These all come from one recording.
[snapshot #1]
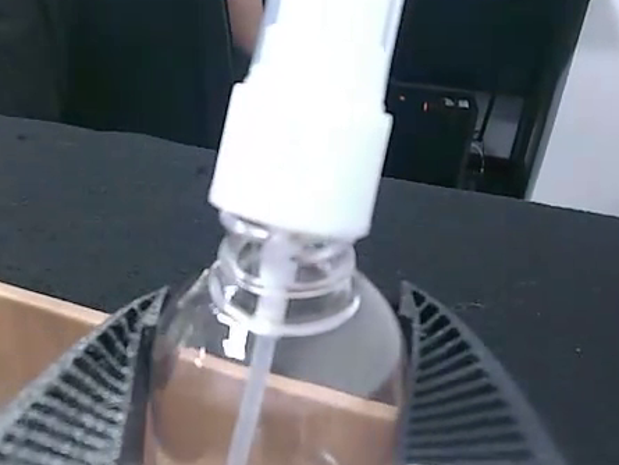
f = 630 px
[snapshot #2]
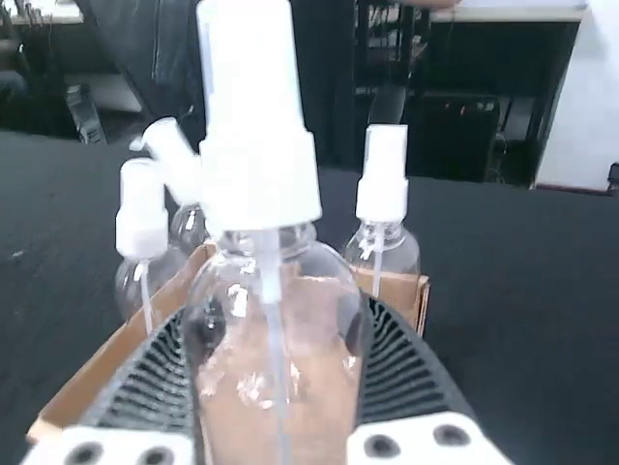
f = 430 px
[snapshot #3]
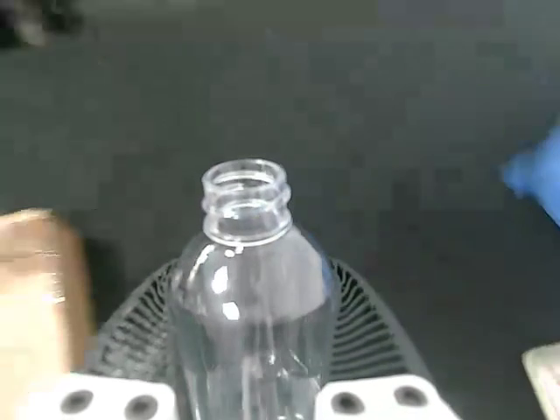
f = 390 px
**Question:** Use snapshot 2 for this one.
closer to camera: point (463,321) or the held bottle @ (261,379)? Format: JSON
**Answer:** {"estimate": "held bottle @ (261,379)"}

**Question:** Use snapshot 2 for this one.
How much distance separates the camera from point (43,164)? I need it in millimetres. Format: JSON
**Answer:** {"estimate_mm": 482}

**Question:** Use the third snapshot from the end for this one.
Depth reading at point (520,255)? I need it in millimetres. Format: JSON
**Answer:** {"estimate_mm": 276}

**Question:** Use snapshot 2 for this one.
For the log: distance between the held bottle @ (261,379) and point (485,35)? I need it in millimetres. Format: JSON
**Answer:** {"estimate_mm": 1383}

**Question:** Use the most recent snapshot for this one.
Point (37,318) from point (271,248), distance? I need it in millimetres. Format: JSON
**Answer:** {"estimate_mm": 252}

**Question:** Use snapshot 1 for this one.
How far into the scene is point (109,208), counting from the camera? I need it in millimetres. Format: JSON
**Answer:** {"estimate_mm": 278}

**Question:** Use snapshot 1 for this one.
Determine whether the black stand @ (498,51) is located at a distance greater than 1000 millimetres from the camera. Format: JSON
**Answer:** {"estimate": true}

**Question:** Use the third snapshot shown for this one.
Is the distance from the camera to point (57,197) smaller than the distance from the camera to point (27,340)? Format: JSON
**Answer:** {"estimate": false}

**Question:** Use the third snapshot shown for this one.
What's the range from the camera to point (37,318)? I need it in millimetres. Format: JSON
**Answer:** {"estimate_mm": 290}

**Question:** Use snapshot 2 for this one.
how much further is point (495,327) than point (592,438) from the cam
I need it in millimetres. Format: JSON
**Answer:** {"estimate_mm": 58}

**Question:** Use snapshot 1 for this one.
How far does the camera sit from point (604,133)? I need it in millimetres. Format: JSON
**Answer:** {"estimate_mm": 1544}

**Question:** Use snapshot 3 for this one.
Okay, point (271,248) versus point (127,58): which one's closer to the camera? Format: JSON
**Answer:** {"estimate": "point (271,248)"}

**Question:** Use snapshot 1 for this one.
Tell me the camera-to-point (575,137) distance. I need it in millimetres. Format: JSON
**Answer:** {"estimate_mm": 1567}

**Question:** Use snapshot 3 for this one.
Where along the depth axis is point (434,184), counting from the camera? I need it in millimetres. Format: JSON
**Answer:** {"estimate_mm": 329}

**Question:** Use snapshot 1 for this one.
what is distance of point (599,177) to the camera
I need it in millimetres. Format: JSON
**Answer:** {"estimate_mm": 1591}

